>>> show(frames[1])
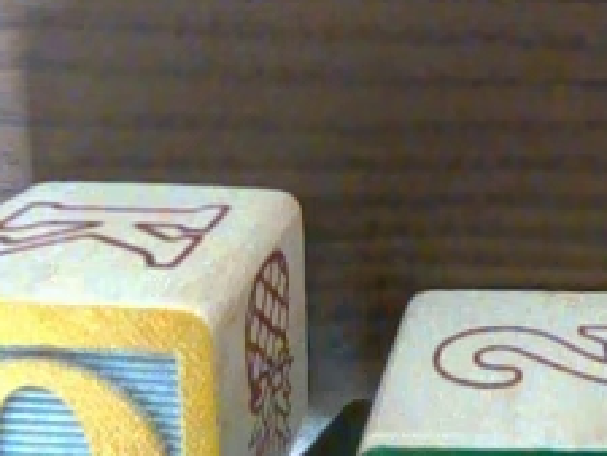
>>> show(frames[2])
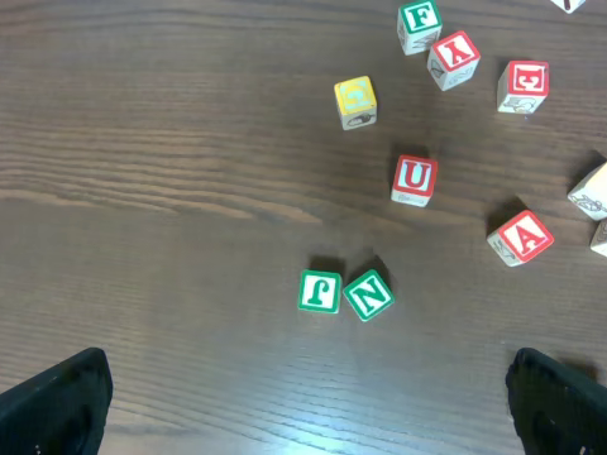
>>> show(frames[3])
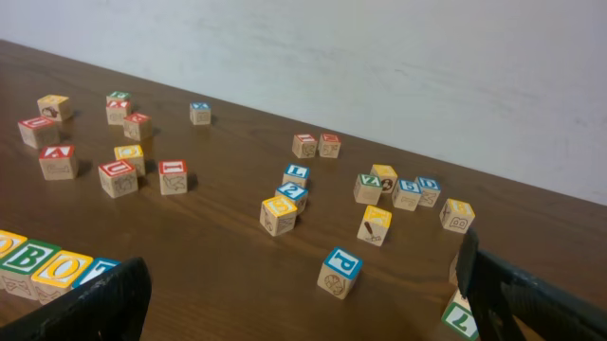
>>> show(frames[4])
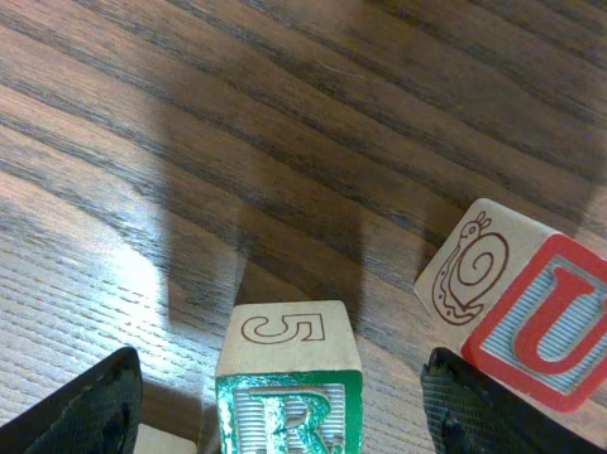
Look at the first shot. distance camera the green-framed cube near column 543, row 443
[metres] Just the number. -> 0.07
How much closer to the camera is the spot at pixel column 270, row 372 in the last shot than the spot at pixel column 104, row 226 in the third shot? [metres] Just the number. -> 0.23
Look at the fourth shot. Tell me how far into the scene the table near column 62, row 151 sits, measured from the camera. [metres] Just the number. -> 0.10
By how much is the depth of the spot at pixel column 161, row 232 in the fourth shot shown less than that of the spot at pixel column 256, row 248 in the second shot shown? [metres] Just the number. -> 0.26
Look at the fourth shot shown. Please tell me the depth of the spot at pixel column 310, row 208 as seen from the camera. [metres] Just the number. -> 0.10
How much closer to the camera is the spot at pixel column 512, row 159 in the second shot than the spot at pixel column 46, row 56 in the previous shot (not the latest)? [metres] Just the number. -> 0.37
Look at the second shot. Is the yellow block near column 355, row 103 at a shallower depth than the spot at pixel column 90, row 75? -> Yes
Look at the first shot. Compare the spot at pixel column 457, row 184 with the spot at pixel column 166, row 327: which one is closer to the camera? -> spot at pixel column 166, row 327
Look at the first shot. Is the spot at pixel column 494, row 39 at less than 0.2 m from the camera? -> Yes
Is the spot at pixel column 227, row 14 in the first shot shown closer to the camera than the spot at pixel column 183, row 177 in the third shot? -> Yes
